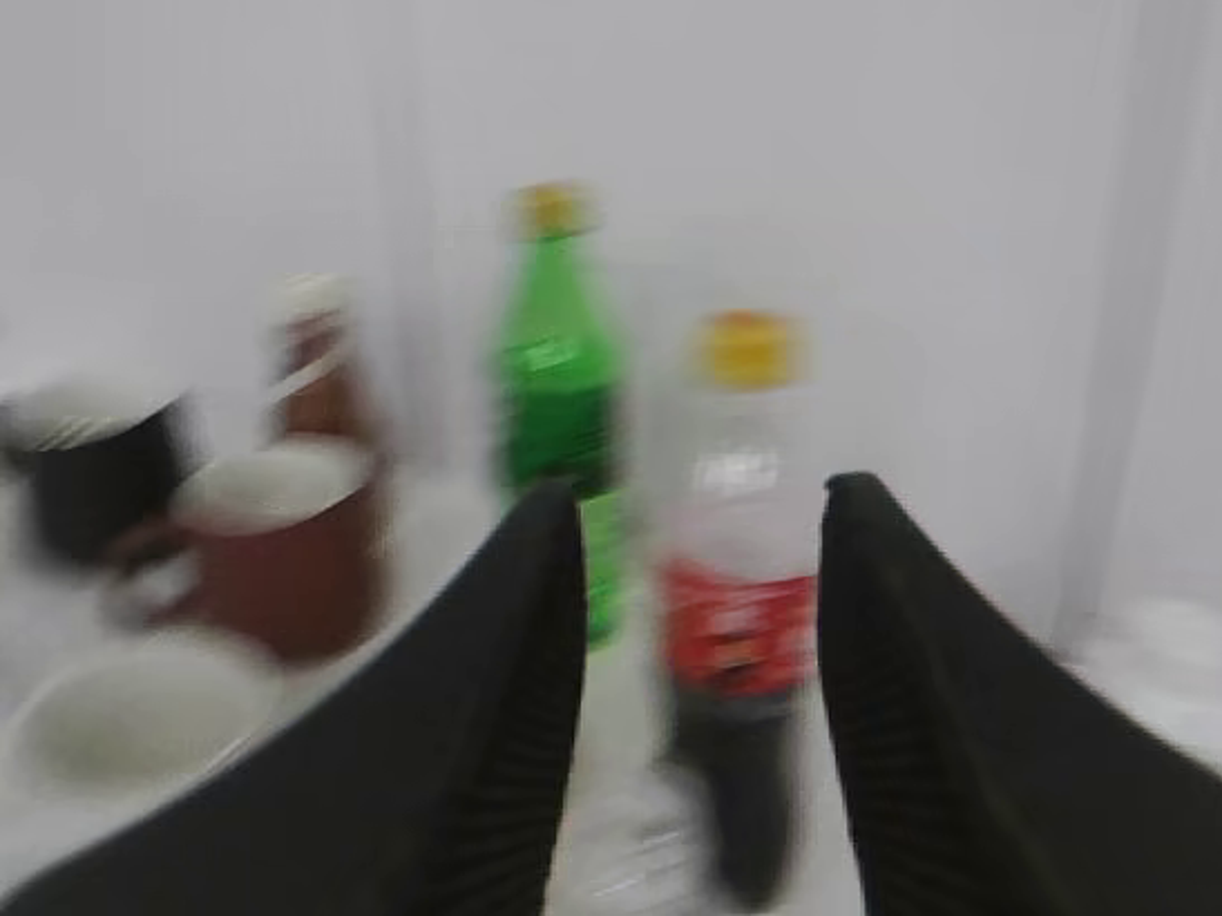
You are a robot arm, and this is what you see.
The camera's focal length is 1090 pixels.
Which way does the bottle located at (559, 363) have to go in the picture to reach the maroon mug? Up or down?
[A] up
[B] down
B
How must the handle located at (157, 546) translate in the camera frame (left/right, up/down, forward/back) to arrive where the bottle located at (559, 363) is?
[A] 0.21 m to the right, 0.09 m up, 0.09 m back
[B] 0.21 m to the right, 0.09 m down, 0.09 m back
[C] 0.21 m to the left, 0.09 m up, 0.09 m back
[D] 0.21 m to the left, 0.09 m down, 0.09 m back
A
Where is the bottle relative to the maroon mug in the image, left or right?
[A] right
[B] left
A
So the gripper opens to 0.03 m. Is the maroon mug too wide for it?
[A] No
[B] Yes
B
